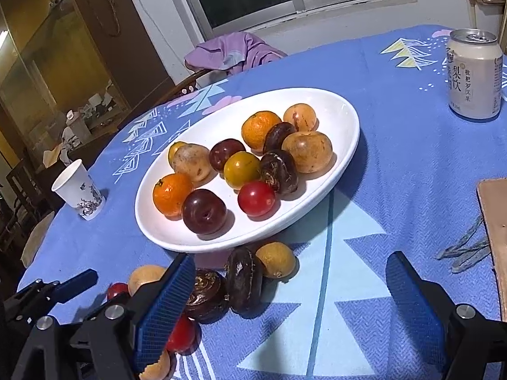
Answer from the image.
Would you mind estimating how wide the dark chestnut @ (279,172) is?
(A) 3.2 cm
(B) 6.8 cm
(A)
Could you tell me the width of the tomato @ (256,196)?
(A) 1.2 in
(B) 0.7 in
(A)
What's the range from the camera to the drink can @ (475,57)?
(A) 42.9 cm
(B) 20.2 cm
(B)
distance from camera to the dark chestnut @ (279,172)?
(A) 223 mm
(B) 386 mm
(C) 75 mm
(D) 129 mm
(A)
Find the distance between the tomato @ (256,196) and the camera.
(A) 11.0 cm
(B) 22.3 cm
(B)
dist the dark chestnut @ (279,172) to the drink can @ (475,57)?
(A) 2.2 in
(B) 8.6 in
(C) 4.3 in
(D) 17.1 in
(B)
